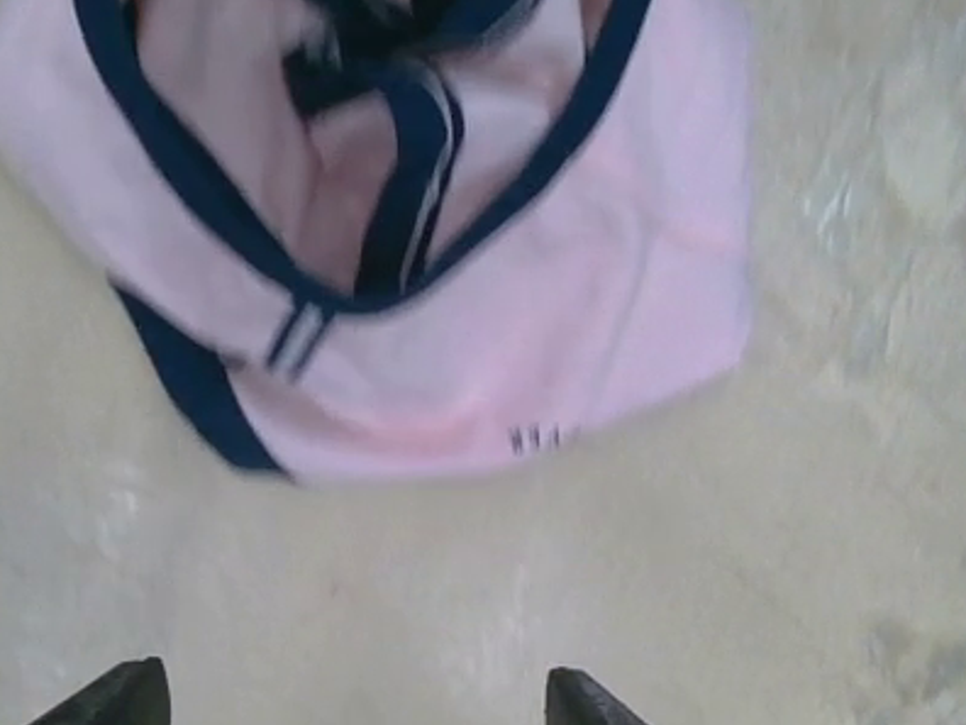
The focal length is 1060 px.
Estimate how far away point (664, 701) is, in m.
0.295
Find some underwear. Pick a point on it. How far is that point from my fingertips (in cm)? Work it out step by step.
Where the fingertips would meet: pixel (354, 685), depth ≈ 14.8 cm
Underwear: pixel (374, 128), depth ≈ 20.8 cm
Forward = object depth - fingertip depth = 20.8 - 14.8 = 6.0 cm
Right of the fingertips ≈ 0.1 cm
Down from the fingertips ≈ -10.0 cm
Distance = √(forward² + right² + down²) = √(6.0² + 0.1² + (-10.0)²) = 11.7 cm
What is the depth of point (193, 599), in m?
0.267
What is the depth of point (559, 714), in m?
0.136
